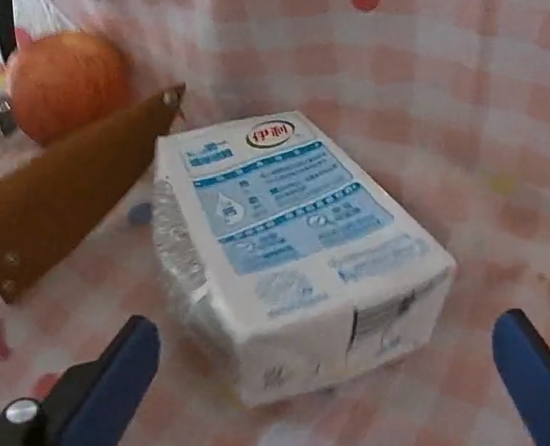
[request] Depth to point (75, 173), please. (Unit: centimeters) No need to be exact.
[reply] 17 centimeters
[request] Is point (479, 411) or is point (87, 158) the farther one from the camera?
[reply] point (87, 158)
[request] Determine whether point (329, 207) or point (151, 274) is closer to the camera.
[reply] point (329, 207)
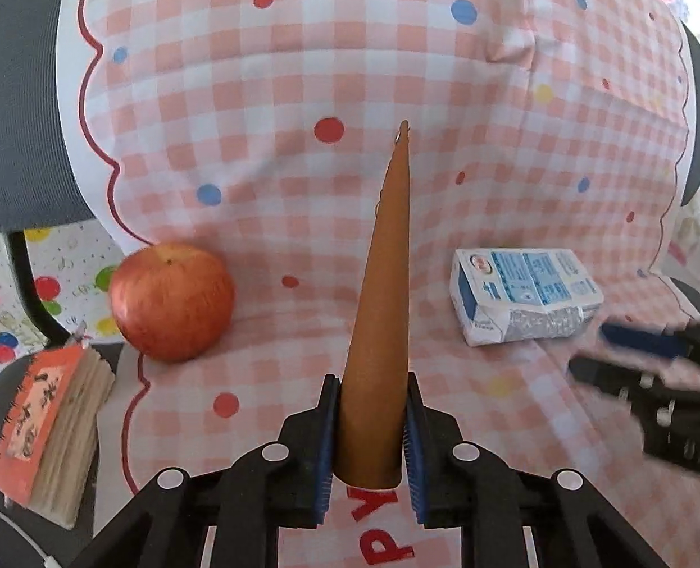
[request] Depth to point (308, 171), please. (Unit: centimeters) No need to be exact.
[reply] 18 centimeters
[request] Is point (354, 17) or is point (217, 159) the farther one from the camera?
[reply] point (217, 159)
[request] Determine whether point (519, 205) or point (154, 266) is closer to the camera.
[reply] point (154, 266)
